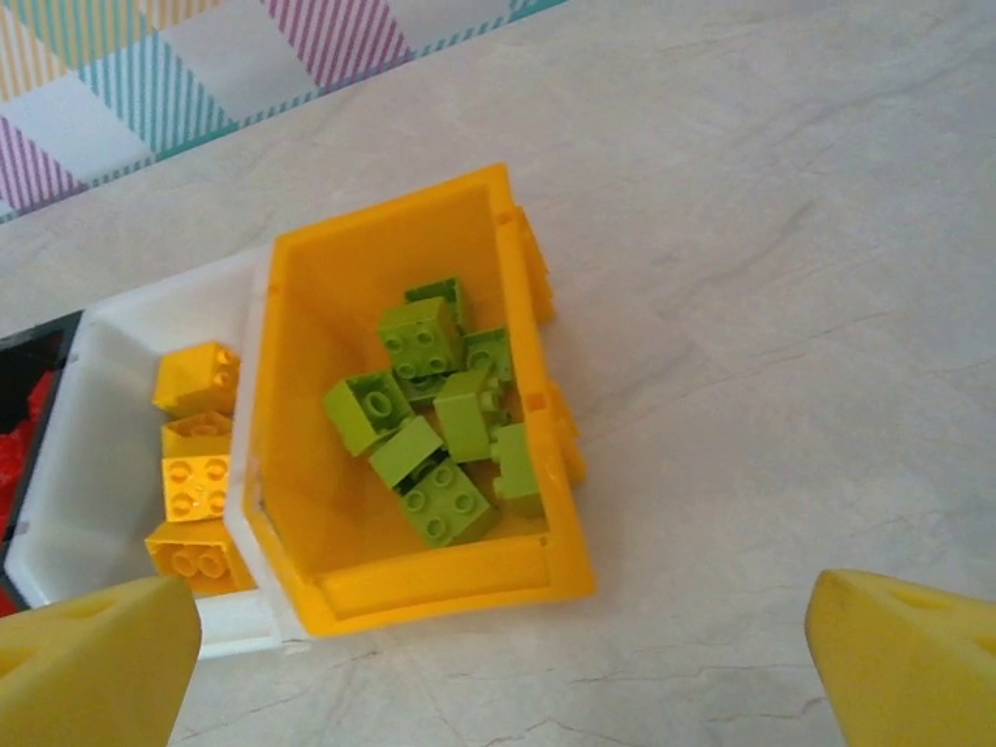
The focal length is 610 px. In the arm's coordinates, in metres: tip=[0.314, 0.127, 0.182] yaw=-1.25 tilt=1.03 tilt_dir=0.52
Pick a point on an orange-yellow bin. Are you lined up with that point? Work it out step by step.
Orange-yellow bin: pixel (313, 497)
Where the gripper would land, going straight down: (642, 684)
Offset right in the image ≈ -0.122 m
Offset up in the image ≈ 0.072 m
Image right, in the arm's axes = (cos(yaw), sin(yaw)) = (cos(-1.25), sin(-1.25)) = (0.315, -0.949)
Image up, in the arm's axes = (-sin(yaw), cos(yaw)) = (0.949, 0.315)
Move = offset right · image right + offset up · image up = -0.122 · (0.315, -0.949) + 0.072 · (0.949, 0.315) = (0.030, 0.138) m
Target = tip + move = (0.314, 0.127) + (0.030, 0.138) = (0.344, 0.265) m
Length of the move = √(0.030² + 0.138²) = 0.141 m
Lined up (within 0.02 m)? 0.141 ≥ 0.02, so no
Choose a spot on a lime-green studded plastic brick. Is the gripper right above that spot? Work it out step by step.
Lime-green studded plastic brick: pixel (447, 509)
Where the gripper would land, going straight down: (642, 684)
Offset right in the image ≈ -0.072 m
Offset up in the image ≈ 0.069 m
Image right, in the arm's axes = (cos(yaw), sin(yaw)) = (cos(-1.25), sin(-1.25)) = (0.315, -0.949)
Image up, in the arm's axes = (-sin(yaw), cos(yaw)) = (0.949, 0.315)
Move = offset right · image right + offset up · image up = -0.072 · (0.315, -0.949) + 0.069 · (0.949, 0.315) = (0.043, 0.090) m
Target = tip + move = (0.314, 0.127) + (0.043, 0.090) = (0.357, 0.217) m
Length of the move = √(0.043² + 0.090²) = 0.100 m
Lined up (within 0.02 m)? 0.100 ≥ 0.02, so no
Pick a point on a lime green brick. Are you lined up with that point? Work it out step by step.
Lime green brick: pixel (517, 489)
Where the gripper would land, going straight down: (642, 684)
Offset right in the image ≈ -0.036 m
Offset up in the image ≈ 0.070 m
Image right, in the arm's axes = (cos(yaw), sin(yaw)) = (cos(-1.25), sin(-1.25)) = (0.315, -0.949)
Image up, in the arm's axes = (-sin(yaw), cos(yaw)) = (0.949, 0.315)
Move = offset right · image right + offset up · image up = -0.036 · (0.315, -0.949) + 0.070 · (0.949, 0.315) = (0.055, 0.056) m
Target = tip + move = (0.314, 0.127) + (0.055, 0.056) = (0.369, 0.183) m
Length of the move = √(0.055² + 0.056²) = 0.078 m
Lined up (within 0.02 m)? 0.078 ≥ 0.02, so no
